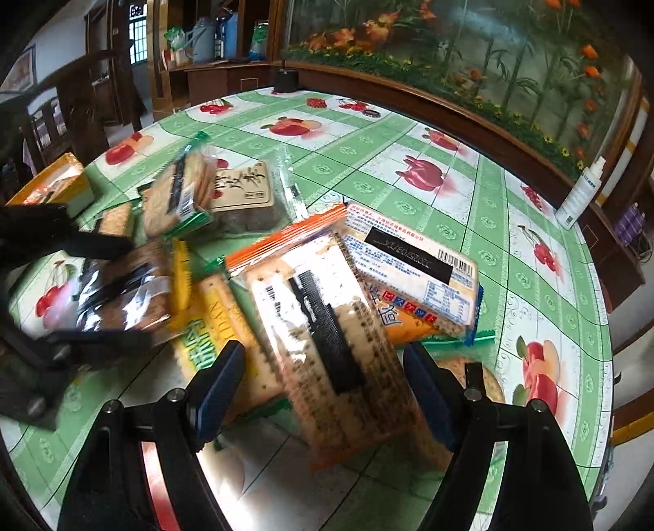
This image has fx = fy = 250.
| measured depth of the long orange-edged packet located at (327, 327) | 110 millimetres |
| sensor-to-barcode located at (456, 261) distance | 149 millimetres |
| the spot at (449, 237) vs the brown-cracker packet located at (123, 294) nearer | The brown-cracker packet located at (123, 294) |
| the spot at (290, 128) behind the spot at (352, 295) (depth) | 213 millimetres |
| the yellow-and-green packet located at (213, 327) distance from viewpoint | 124 millimetres |
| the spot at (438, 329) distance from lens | 142 millimetres |
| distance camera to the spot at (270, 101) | 411 millimetres |
